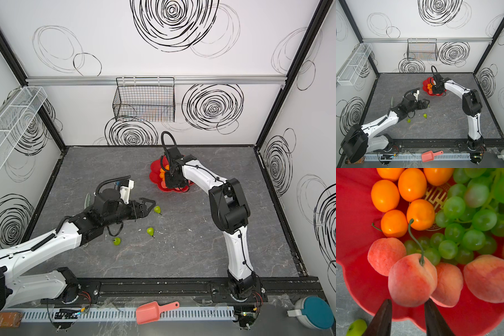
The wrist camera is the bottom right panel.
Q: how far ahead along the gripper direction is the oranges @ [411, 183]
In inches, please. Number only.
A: 2.5
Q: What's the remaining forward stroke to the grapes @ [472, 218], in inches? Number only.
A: 1.5
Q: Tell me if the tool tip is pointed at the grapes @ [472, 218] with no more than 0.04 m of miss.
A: No.
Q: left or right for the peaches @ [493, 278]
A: right
